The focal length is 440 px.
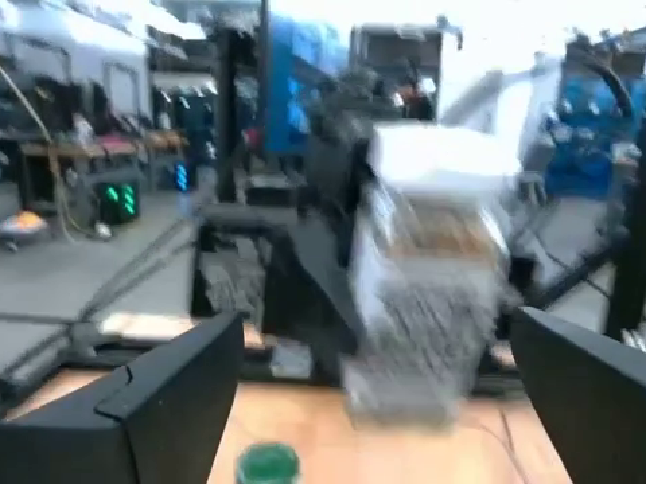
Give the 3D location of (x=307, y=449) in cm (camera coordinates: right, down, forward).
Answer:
(-1.6, 22.2, 46.1)

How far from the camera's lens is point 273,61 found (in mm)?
862

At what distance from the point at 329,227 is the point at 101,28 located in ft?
17.770

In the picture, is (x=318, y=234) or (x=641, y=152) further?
(x=641, y=152)

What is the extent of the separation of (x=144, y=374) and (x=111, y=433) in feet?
0.052

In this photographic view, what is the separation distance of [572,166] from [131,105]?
5.031 m

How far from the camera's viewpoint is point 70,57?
4432mm

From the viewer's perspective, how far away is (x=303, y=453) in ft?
1.490

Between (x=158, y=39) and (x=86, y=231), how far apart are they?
7.772 ft

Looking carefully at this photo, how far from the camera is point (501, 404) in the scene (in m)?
0.549

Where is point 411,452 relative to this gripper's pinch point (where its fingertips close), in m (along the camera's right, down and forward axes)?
(0.082, 0.206, 0.352)

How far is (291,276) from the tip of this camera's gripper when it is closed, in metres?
0.098

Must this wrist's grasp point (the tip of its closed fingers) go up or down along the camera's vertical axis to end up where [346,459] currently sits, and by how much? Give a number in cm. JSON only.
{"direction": "down", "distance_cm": 20.6}

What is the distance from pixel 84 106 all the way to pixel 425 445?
5.136 meters

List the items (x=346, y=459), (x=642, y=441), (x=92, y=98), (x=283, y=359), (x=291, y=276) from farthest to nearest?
(x=92, y=98) → (x=283, y=359) → (x=346, y=459) → (x=291, y=276) → (x=642, y=441)

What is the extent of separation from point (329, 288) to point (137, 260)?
3733 mm

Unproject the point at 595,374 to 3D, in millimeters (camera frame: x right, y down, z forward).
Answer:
(48, 23, 75)

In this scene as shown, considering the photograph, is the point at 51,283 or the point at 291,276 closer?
the point at 291,276

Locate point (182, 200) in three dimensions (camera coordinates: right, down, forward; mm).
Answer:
(-1760, -514, 5519)

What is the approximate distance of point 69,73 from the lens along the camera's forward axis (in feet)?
14.611

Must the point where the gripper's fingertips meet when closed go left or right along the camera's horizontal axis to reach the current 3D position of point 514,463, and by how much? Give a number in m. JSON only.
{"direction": "right", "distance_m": 0.190}

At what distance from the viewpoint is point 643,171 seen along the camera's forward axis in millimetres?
481

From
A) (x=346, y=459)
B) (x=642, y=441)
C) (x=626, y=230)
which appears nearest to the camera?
(x=642, y=441)

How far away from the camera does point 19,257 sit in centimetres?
348.8

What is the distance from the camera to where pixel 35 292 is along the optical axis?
9.441 ft

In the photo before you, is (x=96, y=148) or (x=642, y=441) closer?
(x=642, y=441)

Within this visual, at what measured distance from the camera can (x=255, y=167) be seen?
103.1 cm
